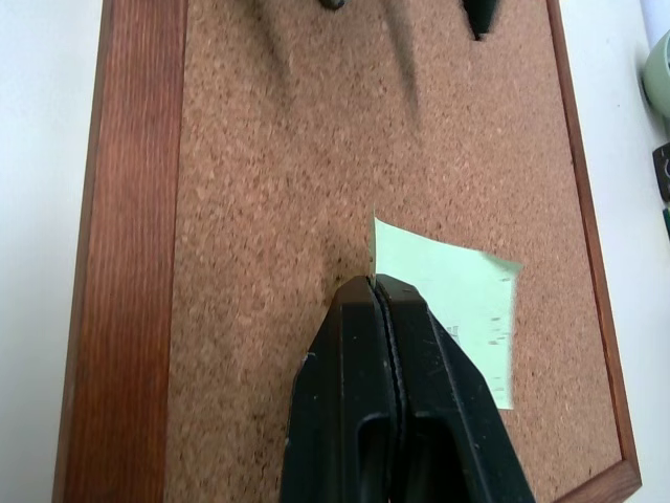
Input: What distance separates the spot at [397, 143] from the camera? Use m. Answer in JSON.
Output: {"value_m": 0.156}
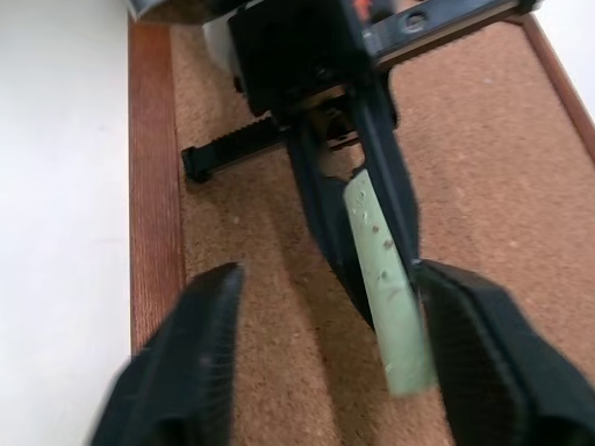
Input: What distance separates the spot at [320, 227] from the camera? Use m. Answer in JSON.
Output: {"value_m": 0.135}
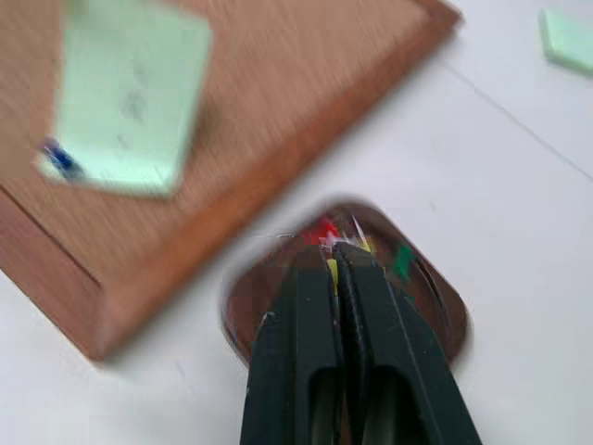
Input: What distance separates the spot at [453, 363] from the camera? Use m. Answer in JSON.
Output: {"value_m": 0.156}
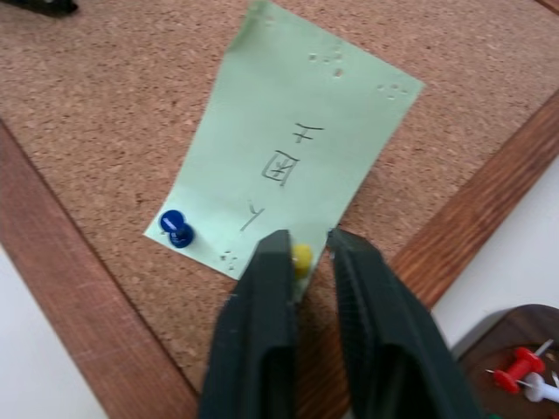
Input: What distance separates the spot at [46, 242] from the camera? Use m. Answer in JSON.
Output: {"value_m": 0.096}
